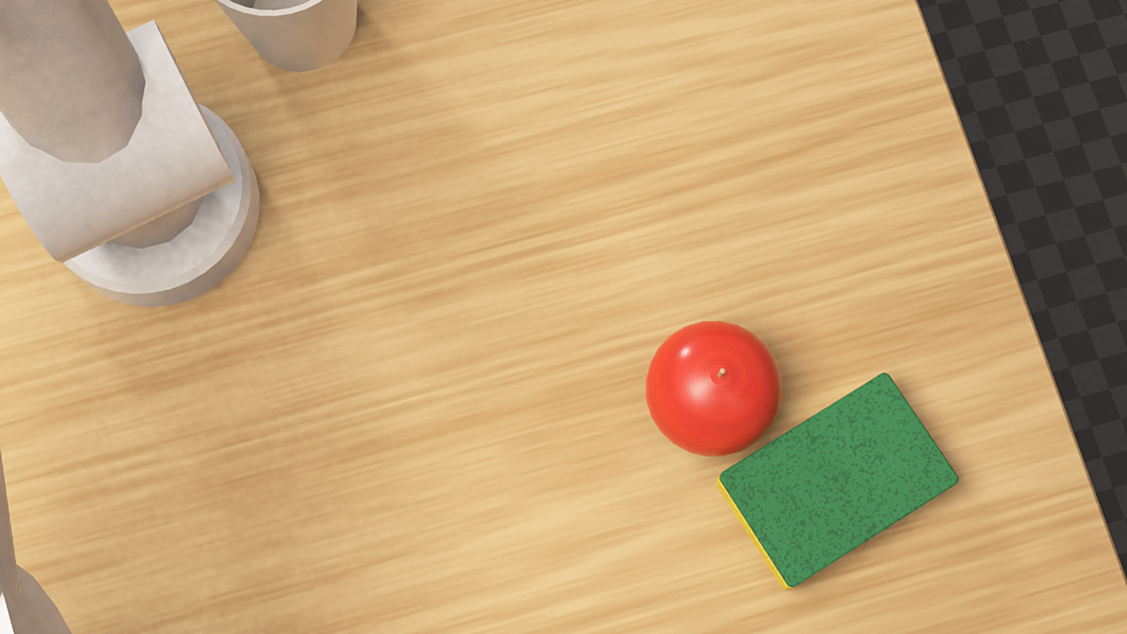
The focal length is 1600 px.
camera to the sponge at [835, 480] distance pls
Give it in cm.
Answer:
81.9
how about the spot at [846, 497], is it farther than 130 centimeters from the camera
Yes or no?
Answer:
No.
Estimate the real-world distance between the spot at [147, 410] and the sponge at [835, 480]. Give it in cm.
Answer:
36.3
